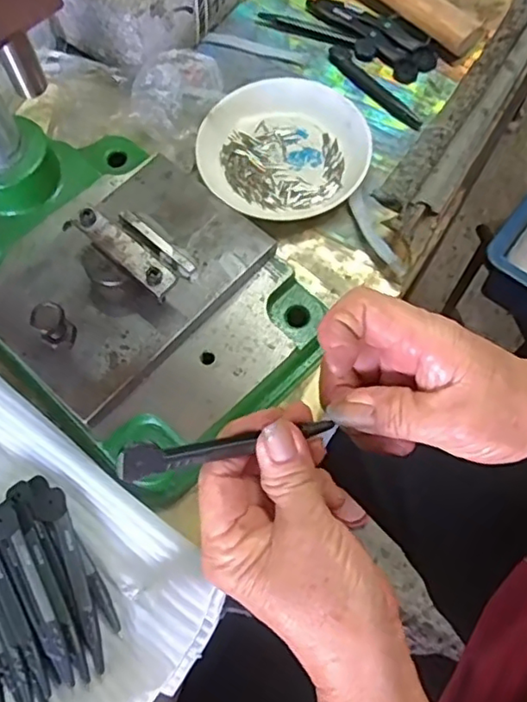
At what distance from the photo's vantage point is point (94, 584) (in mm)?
318

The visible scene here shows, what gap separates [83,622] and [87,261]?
0.630 feet

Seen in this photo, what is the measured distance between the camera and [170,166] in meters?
0.374

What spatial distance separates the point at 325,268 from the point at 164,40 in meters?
0.205

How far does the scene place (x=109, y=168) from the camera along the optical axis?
0.402 meters

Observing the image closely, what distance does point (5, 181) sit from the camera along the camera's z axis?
36.5cm

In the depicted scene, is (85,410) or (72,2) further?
(72,2)

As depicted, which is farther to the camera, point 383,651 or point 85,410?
point 85,410

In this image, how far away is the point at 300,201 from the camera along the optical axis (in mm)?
422

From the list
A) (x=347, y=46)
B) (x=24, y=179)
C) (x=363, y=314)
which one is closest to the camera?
(x=363, y=314)

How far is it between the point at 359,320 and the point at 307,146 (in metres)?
0.223

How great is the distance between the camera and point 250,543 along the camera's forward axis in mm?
244

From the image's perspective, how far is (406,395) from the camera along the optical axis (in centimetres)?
26.2

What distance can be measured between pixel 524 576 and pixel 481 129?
31.5 centimetres

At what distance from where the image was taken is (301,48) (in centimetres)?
47.3

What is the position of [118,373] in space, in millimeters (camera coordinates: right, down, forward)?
(-79, 12, 323)

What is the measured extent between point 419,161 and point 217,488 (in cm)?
28.6

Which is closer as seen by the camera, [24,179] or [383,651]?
[383,651]

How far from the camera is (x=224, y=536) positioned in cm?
24.5

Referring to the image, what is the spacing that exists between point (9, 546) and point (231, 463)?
0.147m

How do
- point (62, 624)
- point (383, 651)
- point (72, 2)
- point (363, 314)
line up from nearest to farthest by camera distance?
point (383, 651) → point (363, 314) → point (62, 624) → point (72, 2)

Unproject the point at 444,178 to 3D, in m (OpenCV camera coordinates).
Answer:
(0.128, -0.122, 0.436)

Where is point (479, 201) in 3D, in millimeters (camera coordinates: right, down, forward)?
(371, -257, 1060)
